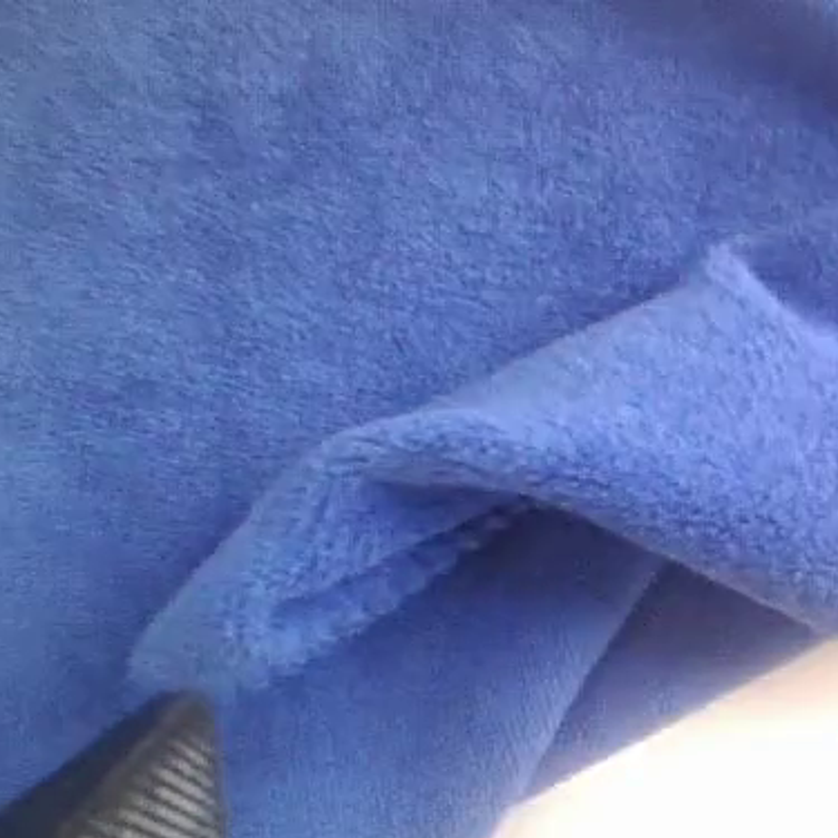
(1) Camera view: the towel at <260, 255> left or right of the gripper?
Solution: left
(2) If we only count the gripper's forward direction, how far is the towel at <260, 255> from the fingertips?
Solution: 0.069 m
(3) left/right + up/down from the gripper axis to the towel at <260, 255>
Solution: left: 0.040 m, up: 0.046 m
